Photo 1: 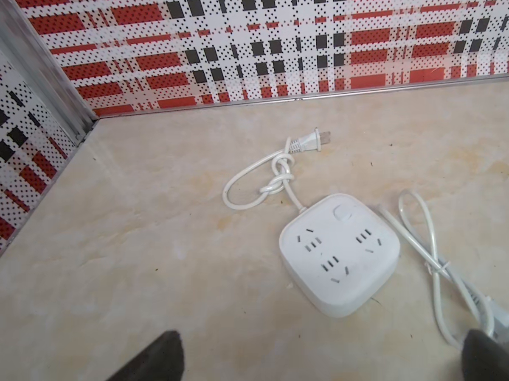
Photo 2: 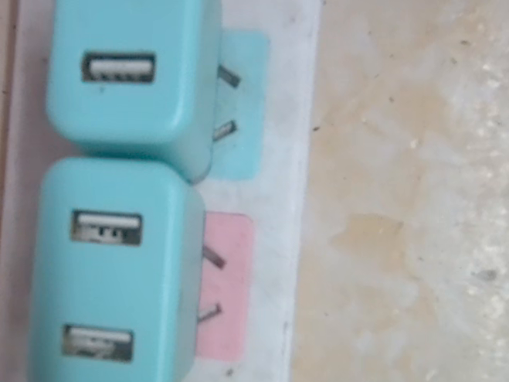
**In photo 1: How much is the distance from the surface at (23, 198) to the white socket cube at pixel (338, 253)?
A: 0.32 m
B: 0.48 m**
B

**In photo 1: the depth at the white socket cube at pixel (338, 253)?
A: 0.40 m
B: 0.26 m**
B

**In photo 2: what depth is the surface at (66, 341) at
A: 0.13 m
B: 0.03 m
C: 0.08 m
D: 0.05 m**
C

